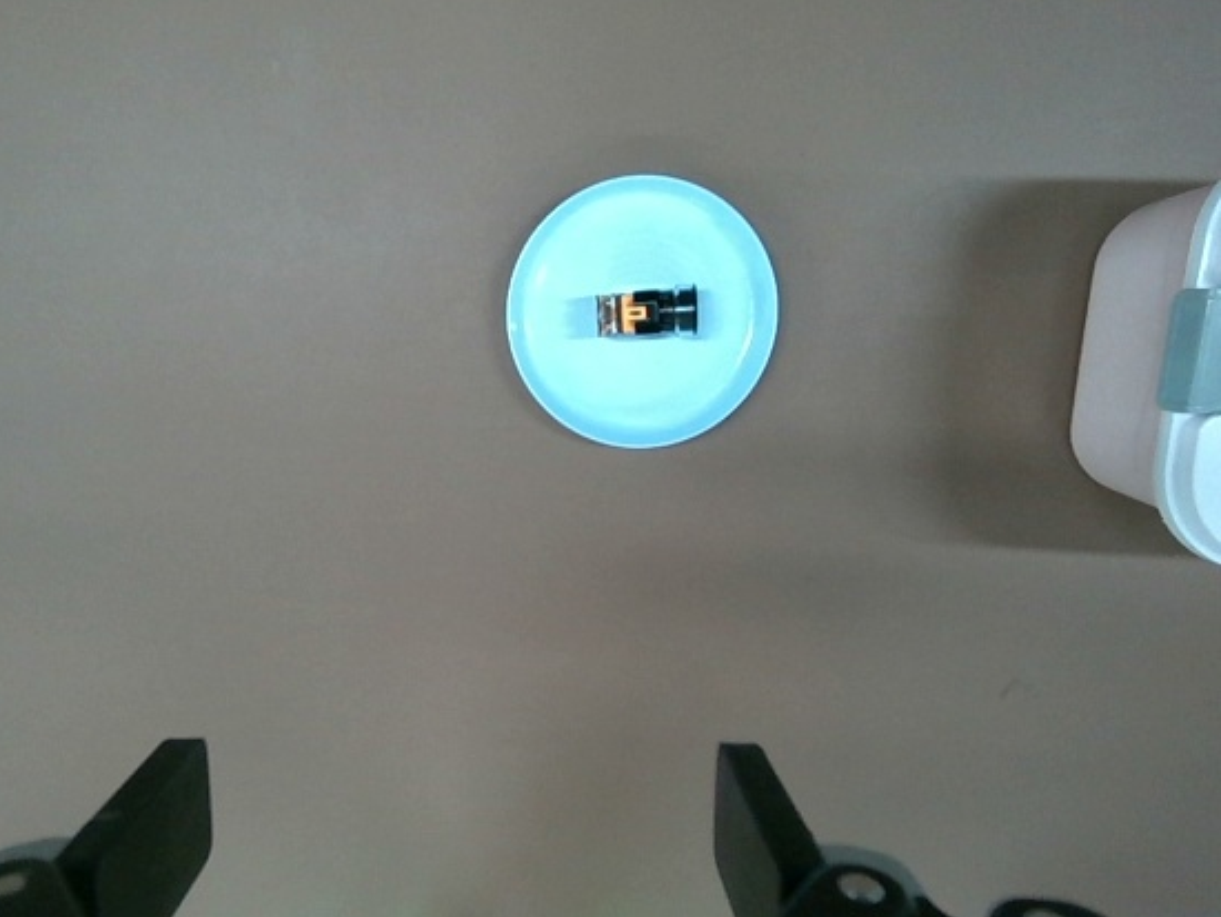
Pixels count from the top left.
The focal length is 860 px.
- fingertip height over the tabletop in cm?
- 47.2 cm
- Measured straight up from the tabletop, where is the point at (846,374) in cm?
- 0.0 cm
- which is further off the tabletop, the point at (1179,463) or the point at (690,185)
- the point at (1179,463)
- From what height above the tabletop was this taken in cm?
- 62.3 cm
